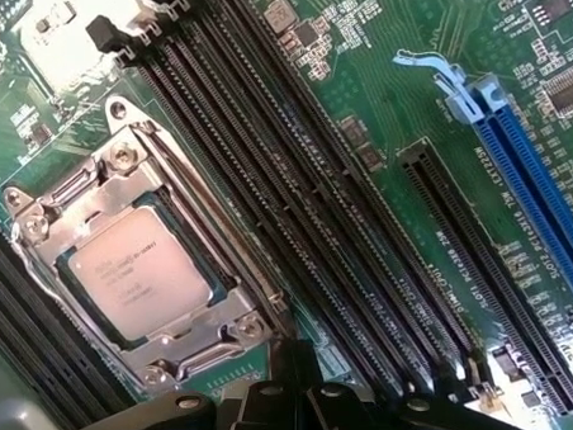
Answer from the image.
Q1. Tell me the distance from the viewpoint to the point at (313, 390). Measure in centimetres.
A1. 11.1 cm

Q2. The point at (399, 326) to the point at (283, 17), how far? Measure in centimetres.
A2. 9.6 cm

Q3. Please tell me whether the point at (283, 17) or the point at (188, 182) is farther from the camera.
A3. the point at (188, 182)

